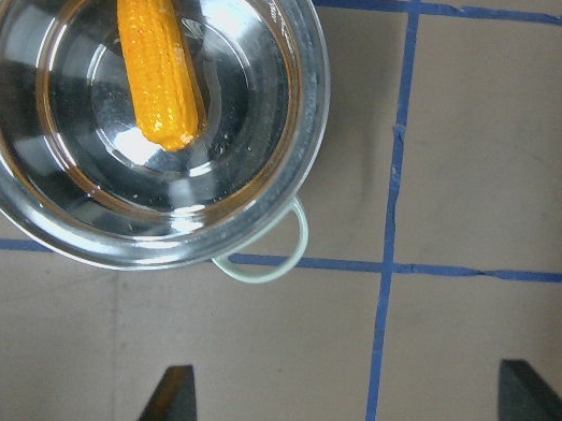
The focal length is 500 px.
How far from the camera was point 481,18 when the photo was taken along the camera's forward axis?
0.429 metres

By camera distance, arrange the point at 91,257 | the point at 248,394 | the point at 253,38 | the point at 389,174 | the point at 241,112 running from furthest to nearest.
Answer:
the point at 248,394 → the point at 389,174 → the point at 241,112 → the point at 253,38 → the point at 91,257

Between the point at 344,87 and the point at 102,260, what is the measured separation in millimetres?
249

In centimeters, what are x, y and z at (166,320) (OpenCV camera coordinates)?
(-10.7, 10.3, 47.6)

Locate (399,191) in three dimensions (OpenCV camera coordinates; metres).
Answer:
(0.109, -0.017, 0.454)

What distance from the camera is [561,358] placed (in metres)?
0.477

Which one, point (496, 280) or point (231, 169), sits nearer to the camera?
point (231, 169)

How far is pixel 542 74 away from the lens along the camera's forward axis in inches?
17.13

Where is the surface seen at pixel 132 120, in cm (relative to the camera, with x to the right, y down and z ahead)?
(-12.3, -7.4, 41.8)

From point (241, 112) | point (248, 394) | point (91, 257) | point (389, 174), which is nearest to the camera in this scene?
point (91, 257)

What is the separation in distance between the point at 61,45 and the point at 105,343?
0.268 metres

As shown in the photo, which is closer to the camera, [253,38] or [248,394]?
[253,38]

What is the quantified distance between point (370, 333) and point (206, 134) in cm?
24.0

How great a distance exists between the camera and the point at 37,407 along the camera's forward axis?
19.30 inches

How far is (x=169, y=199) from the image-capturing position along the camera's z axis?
42.4cm

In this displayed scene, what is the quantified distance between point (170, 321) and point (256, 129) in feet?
0.657

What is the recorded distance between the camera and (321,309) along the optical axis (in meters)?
0.473

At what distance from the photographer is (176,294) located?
0.472 metres

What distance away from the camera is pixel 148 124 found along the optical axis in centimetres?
35.7

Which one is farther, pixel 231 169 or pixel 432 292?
pixel 432 292

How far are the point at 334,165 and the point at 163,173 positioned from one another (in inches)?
5.91

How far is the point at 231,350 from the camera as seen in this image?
48.0 cm

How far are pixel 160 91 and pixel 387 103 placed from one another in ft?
0.661
